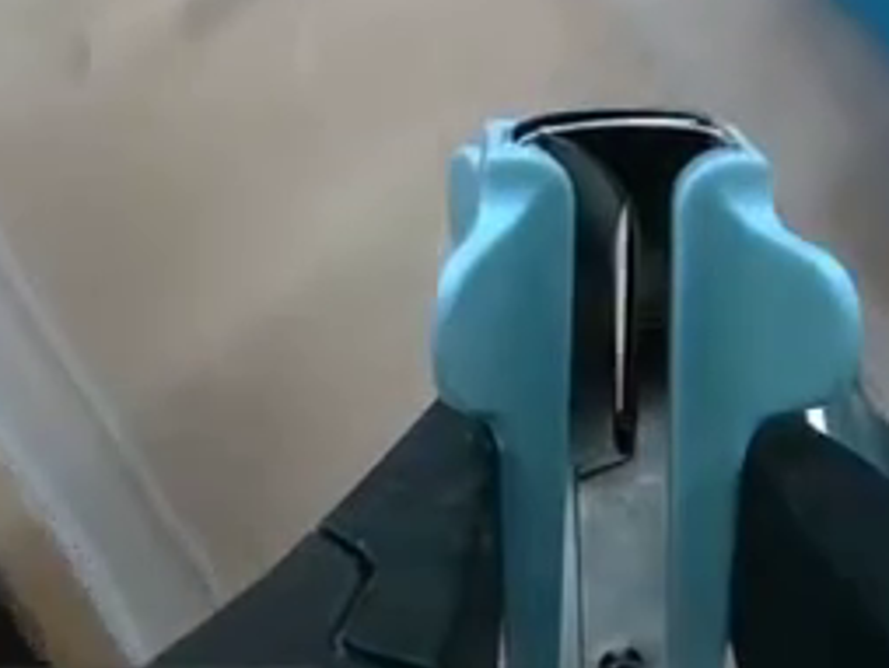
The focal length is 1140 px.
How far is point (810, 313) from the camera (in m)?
0.09
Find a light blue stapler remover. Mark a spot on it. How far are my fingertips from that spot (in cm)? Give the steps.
Where the fingertips would meet: at (607, 465), depth ≈ 11.0 cm
Light blue stapler remover: at (645, 313), depth ≈ 9.3 cm
Forward = object depth − fingertip depth = 9.3 − 11.0 = -1.7 cm
Right of the fingertips ≈ 0.2 cm
Down from the fingertips ≈ -1.5 cm
Distance = √(forward² + right² + down²) = √((-1.7)² + 0.2² + (-1.5)²) = 2.3 cm
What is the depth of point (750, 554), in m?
0.09
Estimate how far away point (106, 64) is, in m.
0.19
